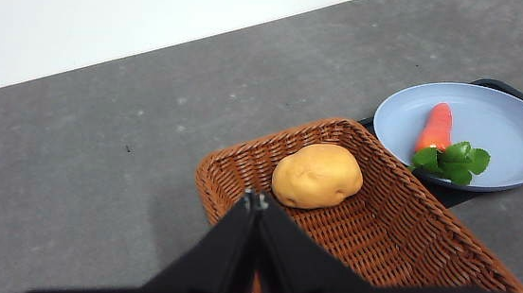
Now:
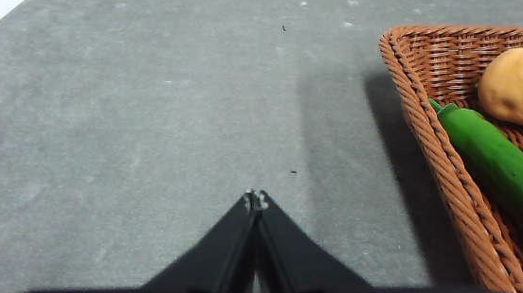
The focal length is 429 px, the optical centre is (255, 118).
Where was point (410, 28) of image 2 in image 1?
[216, 155]
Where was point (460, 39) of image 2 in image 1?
[254, 151]
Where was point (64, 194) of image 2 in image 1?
out of view
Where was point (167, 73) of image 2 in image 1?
[33, 238]
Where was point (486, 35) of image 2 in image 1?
[270, 143]
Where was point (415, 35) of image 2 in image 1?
[221, 160]
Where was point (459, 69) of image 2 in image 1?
[261, 171]
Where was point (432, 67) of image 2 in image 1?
[242, 175]
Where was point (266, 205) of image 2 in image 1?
on the gripper
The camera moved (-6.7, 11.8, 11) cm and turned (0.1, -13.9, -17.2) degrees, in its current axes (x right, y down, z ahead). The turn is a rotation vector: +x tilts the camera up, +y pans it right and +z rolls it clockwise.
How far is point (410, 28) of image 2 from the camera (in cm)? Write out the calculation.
In image 1: (216, 155)
Lens distortion: small
Without the rotation = (216, 155) rotated by (-0.1, 13.9, 17.2) degrees = (310, 158)
Disparity in y = 158 - 28 = 130 px
Pixels from centre = 158 - 118 = 40 px
Depth = (focal length · move down - pixels from centre · move ahead) / disparity = (429 · 11.8 - 40 · 11) / 130 = (5062.2 - 440) / 130 = 4622.2 / 130 = 35.6 cm
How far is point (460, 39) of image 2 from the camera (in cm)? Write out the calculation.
In image 1: (254, 151)
Lens distortion: small
Without the rotation = (254, 151) rotated by (-0.1, 13.9, 17.2) degrees = (348, 167)
Disparity in y = 167 - 39 = 128 px
Pixels from centre = 167 - 118 = 49 px
Depth = (focal length · move down - pixels from centre · move ahead) / disparity = (429 · 11.8 - 49 · 11) / 128 = (5062.2 - 539) / 128 = 4523.2 / 128 = 35.3 cm
